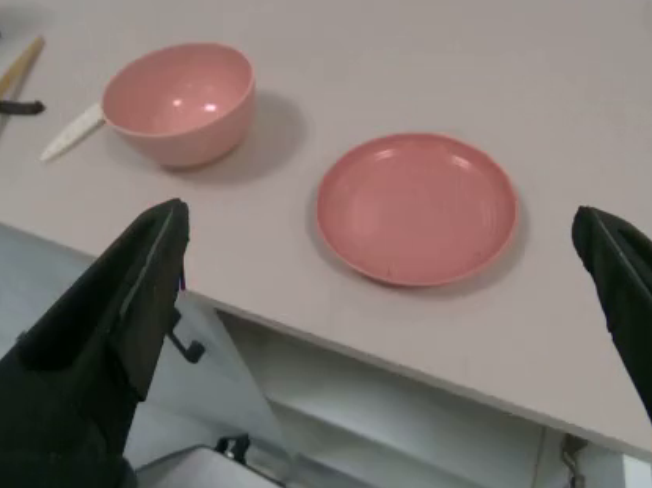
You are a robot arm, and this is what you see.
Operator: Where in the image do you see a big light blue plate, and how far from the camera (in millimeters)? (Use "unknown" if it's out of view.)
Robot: unknown
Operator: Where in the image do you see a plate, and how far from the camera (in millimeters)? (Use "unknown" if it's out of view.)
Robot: x=418, y=207, 453 millimetres
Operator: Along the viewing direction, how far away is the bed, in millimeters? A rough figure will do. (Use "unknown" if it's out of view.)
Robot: unknown
